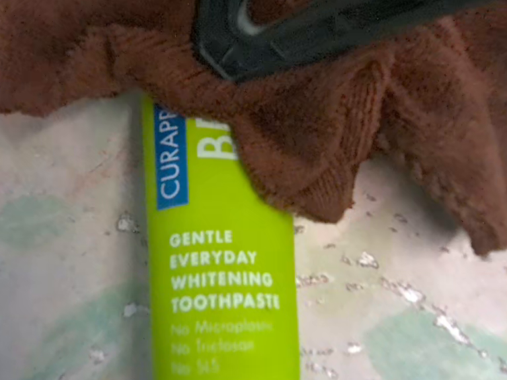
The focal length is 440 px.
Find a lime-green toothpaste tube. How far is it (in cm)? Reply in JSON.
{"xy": [223, 254], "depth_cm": 8.6}
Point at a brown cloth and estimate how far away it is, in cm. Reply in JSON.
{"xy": [501, 97], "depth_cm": 10.0}
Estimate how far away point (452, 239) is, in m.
0.112
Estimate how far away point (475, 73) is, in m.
0.097
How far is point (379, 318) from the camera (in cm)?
10.7
